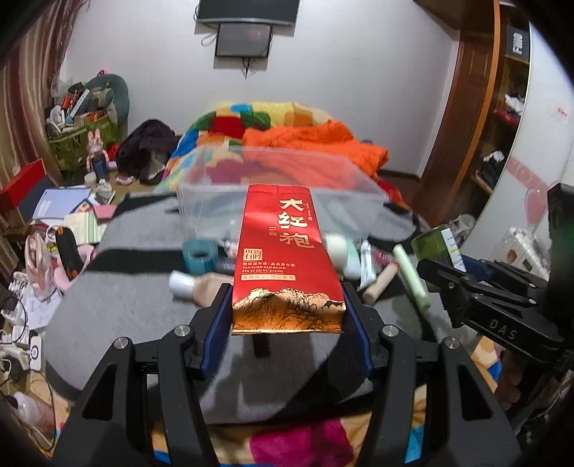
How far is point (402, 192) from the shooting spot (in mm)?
2101

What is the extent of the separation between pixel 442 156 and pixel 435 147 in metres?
0.166

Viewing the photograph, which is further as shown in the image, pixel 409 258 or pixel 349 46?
pixel 349 46

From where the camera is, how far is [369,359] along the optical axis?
0.064 metres

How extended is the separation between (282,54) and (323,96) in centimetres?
50.5

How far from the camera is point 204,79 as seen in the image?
133.6cm

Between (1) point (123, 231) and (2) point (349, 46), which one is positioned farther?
(2) point (349, 46)

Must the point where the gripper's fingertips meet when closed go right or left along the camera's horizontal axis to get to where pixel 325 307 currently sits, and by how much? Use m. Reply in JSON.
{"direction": "right", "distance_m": 0.018}

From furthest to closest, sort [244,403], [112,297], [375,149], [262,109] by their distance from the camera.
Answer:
[262,109]
[375,149]
[112,297]
[244,403]

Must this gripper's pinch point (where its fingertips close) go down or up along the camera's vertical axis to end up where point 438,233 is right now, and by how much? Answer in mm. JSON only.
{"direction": "up", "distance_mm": 34}

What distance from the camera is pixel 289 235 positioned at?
0.472 ft

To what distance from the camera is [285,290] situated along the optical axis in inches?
4.07

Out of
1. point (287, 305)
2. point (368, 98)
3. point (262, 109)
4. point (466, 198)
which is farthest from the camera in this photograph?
point (368, 98)

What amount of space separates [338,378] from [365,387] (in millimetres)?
25

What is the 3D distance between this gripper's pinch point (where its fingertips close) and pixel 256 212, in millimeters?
61

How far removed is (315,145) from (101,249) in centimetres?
65.2

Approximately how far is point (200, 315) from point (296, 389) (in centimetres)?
10.6

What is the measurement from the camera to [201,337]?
71mm

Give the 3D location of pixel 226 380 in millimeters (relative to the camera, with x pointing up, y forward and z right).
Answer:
(-109, 131, -45)

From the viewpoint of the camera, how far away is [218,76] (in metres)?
1.347

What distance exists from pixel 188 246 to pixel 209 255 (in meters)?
0.028

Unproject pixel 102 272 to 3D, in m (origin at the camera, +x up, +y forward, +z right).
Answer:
(-0.045, 0.180, -0.208)

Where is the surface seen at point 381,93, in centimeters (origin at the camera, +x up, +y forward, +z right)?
(128.3, 161.9, 88.0)

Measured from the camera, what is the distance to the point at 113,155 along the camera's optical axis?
0.881 metres

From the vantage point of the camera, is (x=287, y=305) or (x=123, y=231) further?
(x=123, y=231)

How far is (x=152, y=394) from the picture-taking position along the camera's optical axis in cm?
10.7

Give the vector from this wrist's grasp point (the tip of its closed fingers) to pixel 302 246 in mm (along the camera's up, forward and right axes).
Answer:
(26, 5, 10)
